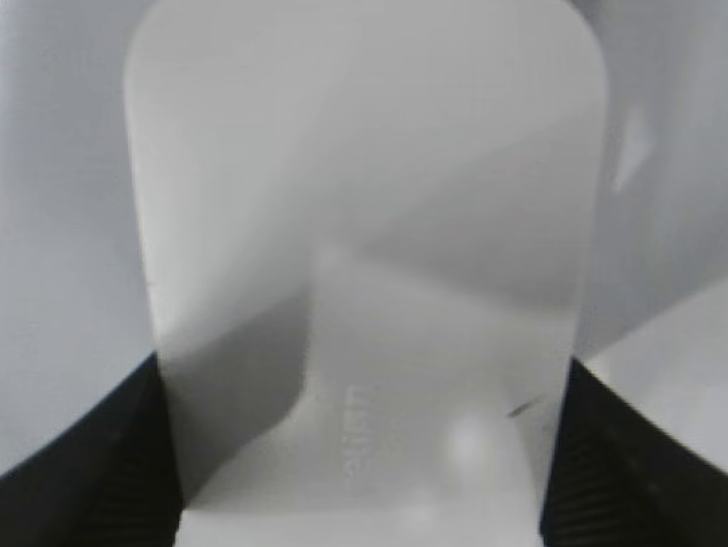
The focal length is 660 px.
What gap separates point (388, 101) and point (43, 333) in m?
0.090

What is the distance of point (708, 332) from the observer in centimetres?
11.4

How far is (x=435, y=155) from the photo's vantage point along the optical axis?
0.090m

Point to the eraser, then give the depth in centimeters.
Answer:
(362, 220), 9.5 centimeters

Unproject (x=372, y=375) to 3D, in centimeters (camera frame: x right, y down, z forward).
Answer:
(0.1, 1.6, 10.6)

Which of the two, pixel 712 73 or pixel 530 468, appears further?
pixel 530 468

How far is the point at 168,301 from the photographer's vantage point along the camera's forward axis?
103 mm

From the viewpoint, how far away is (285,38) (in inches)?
3.39

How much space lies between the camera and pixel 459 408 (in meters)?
0.107

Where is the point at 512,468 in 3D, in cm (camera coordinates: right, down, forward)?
(2.5, 3.2, 11.2)

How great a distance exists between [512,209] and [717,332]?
0.161ft

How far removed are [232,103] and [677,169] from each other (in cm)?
6.6

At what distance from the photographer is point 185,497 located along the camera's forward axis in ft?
0.360

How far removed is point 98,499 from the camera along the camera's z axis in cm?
7.7

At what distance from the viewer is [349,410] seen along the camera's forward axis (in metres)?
0.109

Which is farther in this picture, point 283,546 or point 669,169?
point 283,546

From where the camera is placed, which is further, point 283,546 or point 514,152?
point 283,546
